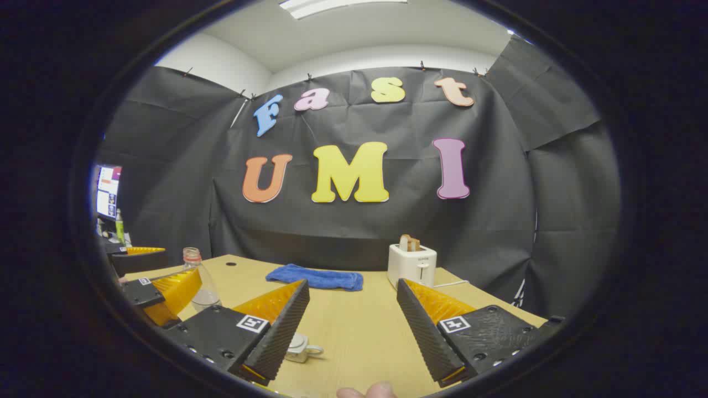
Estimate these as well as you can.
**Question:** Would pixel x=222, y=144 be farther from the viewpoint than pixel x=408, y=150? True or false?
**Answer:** true

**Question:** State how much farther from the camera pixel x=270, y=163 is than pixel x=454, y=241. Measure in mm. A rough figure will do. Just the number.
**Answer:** 233

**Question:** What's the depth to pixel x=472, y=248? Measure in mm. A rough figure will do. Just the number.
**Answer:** 642

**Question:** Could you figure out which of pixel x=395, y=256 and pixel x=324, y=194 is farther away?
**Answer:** pixel x=324, y=194

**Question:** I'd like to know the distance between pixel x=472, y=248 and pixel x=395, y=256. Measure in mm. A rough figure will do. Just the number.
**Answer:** 387

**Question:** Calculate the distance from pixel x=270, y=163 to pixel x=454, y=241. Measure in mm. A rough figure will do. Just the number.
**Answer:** 1060

